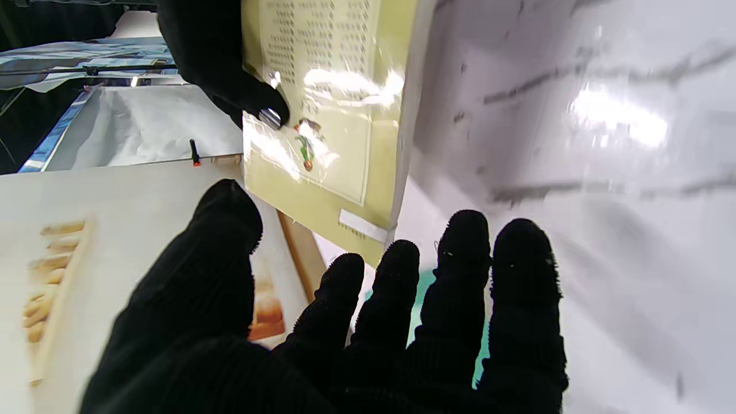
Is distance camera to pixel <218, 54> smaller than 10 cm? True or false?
false

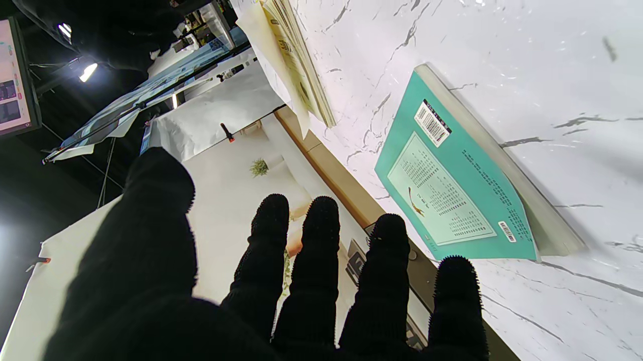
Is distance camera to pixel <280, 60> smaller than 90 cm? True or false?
true

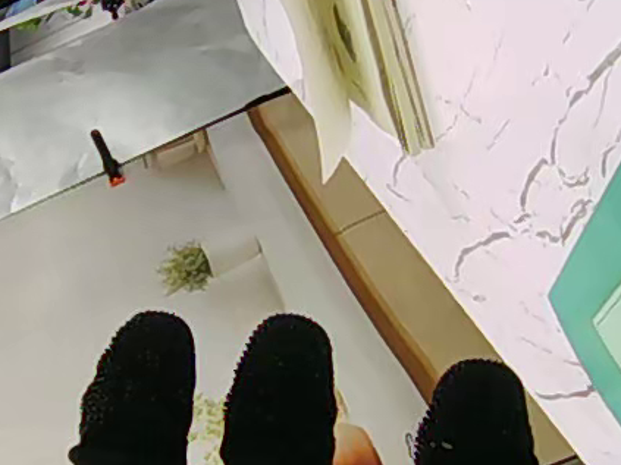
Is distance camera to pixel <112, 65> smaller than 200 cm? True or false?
false

